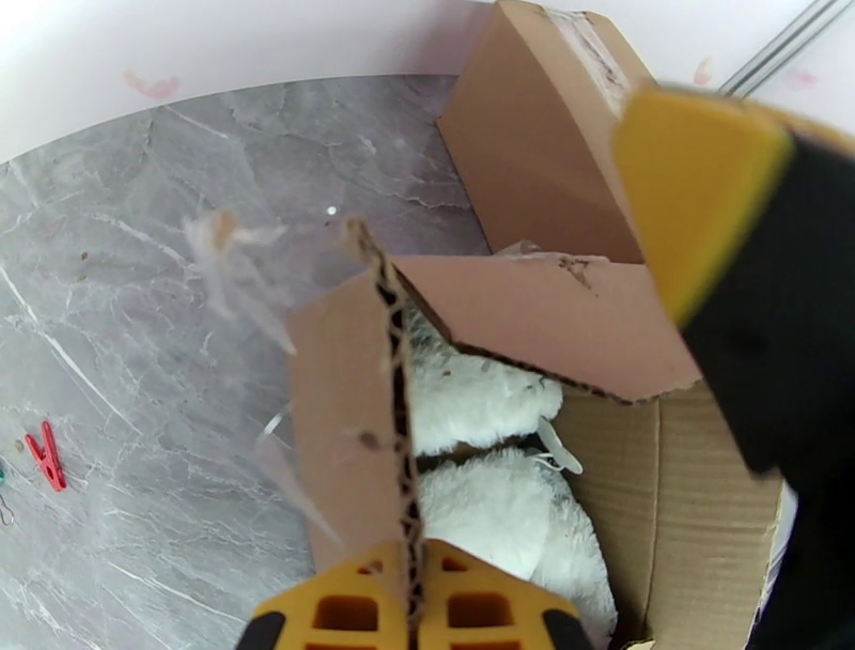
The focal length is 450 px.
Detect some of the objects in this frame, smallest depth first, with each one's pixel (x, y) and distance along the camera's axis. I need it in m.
- red clothespin: [48, 460], 0.245 m
- closed cardboard box: [527, 125], 0.290 m

